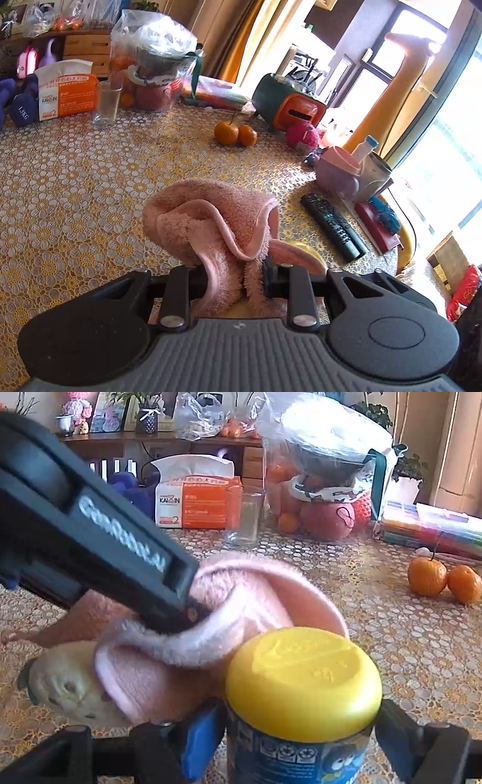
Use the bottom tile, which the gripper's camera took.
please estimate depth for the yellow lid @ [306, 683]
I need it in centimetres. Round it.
Its depth is about 11 centimetres.

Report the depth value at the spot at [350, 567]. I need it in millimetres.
That's 499 millimetres.

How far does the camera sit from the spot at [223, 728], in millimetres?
Approximately 121 millimetres.

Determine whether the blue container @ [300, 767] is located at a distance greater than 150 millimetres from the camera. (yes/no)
no

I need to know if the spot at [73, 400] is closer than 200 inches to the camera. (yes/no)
yes

